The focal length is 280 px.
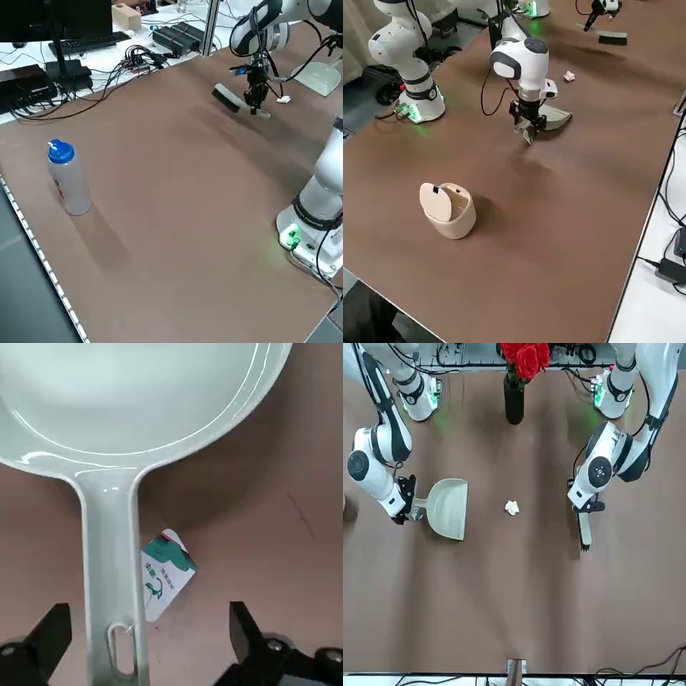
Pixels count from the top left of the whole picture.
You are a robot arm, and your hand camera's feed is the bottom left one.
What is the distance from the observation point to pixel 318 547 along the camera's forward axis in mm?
209

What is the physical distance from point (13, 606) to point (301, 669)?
9.37 inches

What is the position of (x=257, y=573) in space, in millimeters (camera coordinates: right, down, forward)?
(67, 46, 216)

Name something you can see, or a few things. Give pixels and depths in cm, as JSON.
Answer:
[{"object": "dustpan", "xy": [113, 521], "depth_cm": 14.7}]

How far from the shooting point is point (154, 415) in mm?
198

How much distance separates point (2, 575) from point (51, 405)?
0.492ft

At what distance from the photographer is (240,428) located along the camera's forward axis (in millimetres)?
201

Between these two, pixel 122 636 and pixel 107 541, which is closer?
pixel 107 541

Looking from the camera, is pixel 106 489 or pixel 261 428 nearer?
pixel 106 489

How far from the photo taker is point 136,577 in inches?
5.68

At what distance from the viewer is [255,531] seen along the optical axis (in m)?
0.211

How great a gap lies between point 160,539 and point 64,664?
0.489 ft

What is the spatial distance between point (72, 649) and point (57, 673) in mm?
30

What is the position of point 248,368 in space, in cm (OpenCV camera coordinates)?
(5.0, -9.6, 18.2)

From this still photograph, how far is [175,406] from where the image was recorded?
19.5 centimetres

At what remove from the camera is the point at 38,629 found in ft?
0.391

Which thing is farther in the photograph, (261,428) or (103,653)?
(261,428)

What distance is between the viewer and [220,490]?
8.22 inches
